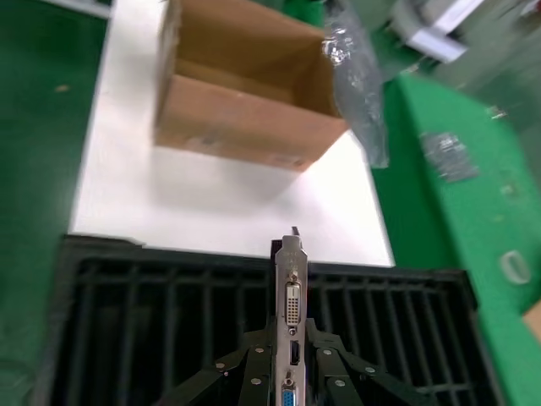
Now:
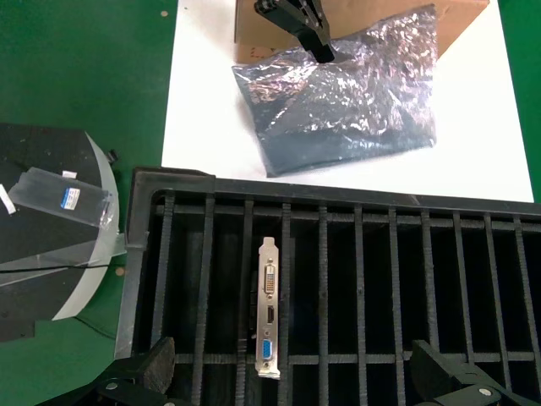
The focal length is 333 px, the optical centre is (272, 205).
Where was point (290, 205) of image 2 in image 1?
[212, 272]
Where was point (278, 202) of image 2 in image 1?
[201, 270]
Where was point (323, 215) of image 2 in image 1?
[240, 281]
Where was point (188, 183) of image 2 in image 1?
[117, 251]
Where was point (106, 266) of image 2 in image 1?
out of view
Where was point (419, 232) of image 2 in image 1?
[318, 294]
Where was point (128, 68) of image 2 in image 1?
[13, 135]
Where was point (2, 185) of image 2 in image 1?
out of view
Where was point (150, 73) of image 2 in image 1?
[40, 143]
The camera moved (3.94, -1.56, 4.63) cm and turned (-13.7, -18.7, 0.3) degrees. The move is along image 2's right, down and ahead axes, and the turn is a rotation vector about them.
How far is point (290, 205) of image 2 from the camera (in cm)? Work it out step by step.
In image 1: (212, 272)
Lens distortion: small
Corrected for the turn = (212, 272) rotated by (13.7, 18.7, -0.3) degrees = (322, 191)
Disparity in x = 322 − 290 = 32 px
Pixels from centre = 322 − 272 = 50 px
Depth = (focal length × move right − pixels from centre × move ahead) / disparity = (333 × 3.94 − 50 × 4.63) / 32 = (1312.02 − 231.5) / 32 = 1080.52 / 32 = 33.8 cm
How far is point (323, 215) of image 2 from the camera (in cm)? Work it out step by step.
In image 1: (240, 281)
Lens distortion: small
Corrected for the turn = (240, 281) rotated by (13.7, 18.7, -0.3) degrees = (350, 200)
Disparity in x = 350 − 323 = 27 px
Pixels from centre = 350 − 272 = 78 px
Depth = (focal length × move right − pixels from centre × move ahead) / disparity = (333 × 3.94 − 78 × 4.63) / 27 = (1312.02 − 361.14) / 27 = 950.88 / 27 = 35.2 cm
